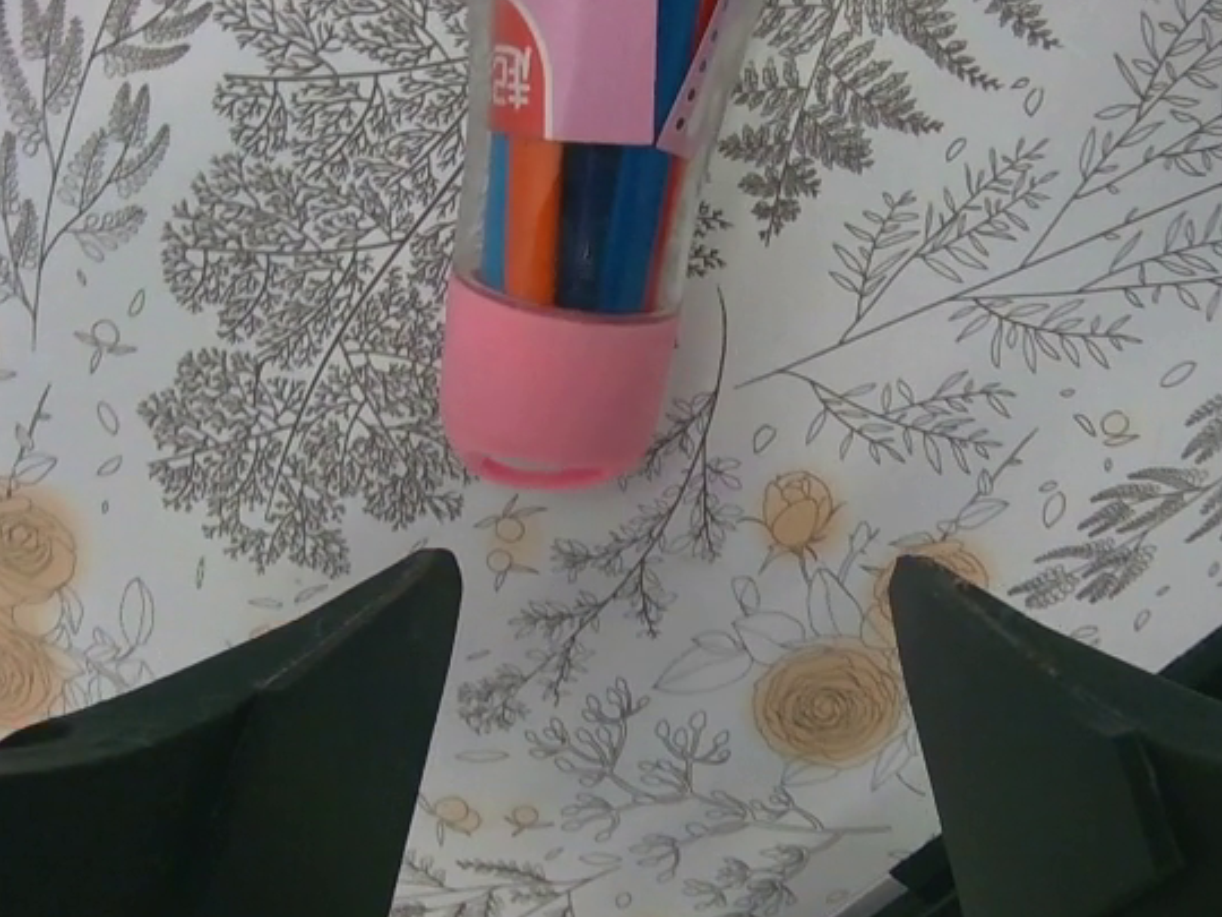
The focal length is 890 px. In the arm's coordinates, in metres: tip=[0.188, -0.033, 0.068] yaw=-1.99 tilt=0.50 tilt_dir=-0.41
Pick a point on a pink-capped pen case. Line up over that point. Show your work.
Pink-capped pen case: pixel (582, 164)
Spot straight below the gripper: (677, 452)
Offset right in the picture: about -0.014 m
Offset up in the picture: about 0.064 m
Picture right, in the arm's axes = (cos(yaw), sin(yaw)) = (cos(-1.99), sin(-1.99)) = (-0.407, -0.913)
Picture up, in the arm's axes = (-sin(yaw), cos(yaw)) = (0.913, -0.407)
Move = offset right * picture right + offset up * picture up = -0.014 * (-0.407, -0.913) + 0.064 * (0.913, -0.407) = (0.064, -0.013) m
New position = tip + move = (0.188, -0.033) + (0.064, -0.013) = (0.252, -0.046) m
Distance to move = sqrt(0.064^2 + (-0.013)^2) = 0.065 m
Lined up to begin with (within 0.02 m)? 0.065 >= 0.02, so no
